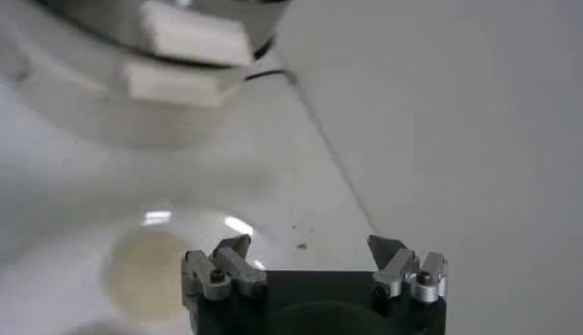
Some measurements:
[request] How far is the spot at pixel (4, 280) from where the picture was taken, in cm? A rough figure will do.
[reply] 24 cm
[request] How far is the spot at pixel (381, 219) from where the picture was taken, in cm? A rough figure will do.
[reply] 48 cm
[request] How far is the baozi located at (144, 266) from where the picture was taken, in cm? A rough figure will do.
[reply] 30 cm
[request] How far is the spot at pixel (487, 36) from where the picture was taken, in cm? A rough figure will do.
[reply] 39 cm
[request] How far is the spot at pixel (308, 100) from where the picture was taken, in cm? A rough figure will do.
[reply] 53 cm
